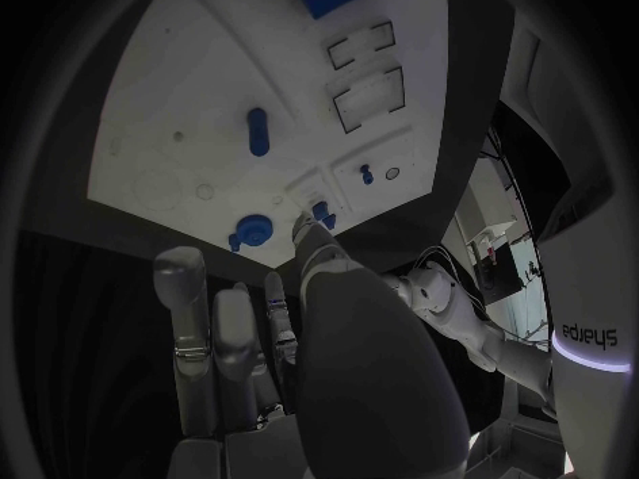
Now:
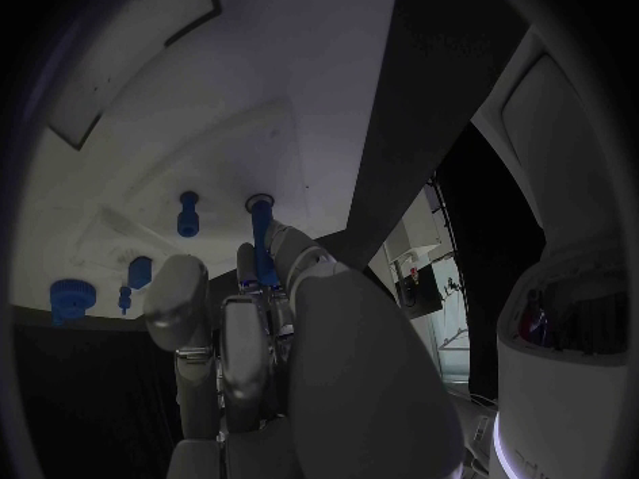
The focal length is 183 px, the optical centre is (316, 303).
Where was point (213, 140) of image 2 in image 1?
[382, 139]
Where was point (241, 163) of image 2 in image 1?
[390, 150]
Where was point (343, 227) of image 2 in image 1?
[429, 191]
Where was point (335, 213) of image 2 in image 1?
[425, 179]
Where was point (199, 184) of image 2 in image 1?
[370, 158]
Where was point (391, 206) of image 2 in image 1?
[459, 173]
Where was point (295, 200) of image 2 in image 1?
[408, 170]
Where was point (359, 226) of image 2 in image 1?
[440, 190]
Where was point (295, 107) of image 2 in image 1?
[412, 127]
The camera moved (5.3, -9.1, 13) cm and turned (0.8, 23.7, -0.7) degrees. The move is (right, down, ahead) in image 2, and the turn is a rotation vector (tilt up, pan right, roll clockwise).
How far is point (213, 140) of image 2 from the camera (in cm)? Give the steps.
Match in image 1: (382, 139)
Lens distortion: too large to triangulate
Estimated depth ≈ 6.7 cm
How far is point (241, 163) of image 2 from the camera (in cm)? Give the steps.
Match in image 1: (390, 150)
Lens distortion: too large to triangulate
Estimated depth ≈ 8.6 cm
